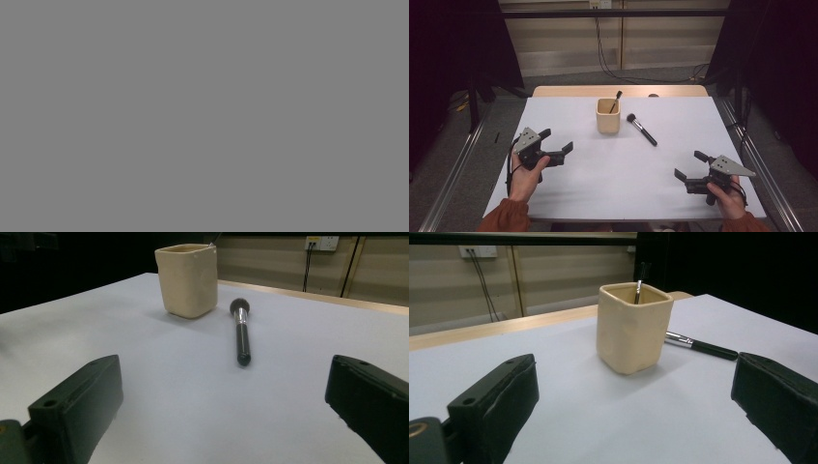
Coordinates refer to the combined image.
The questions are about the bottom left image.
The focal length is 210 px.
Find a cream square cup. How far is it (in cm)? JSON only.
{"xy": [187, 279], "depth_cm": 32.0}
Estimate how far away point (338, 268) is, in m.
1.247
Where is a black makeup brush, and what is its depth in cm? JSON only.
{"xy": [241, 329], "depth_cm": 29.0}
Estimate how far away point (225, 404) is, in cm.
20.1
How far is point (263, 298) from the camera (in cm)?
42.7
